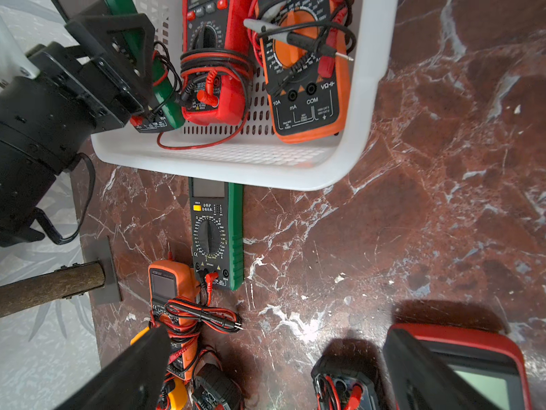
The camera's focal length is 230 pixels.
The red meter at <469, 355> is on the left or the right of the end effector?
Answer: Pretty sure it's right.
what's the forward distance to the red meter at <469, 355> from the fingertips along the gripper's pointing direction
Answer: Around 47 millimeters forward.
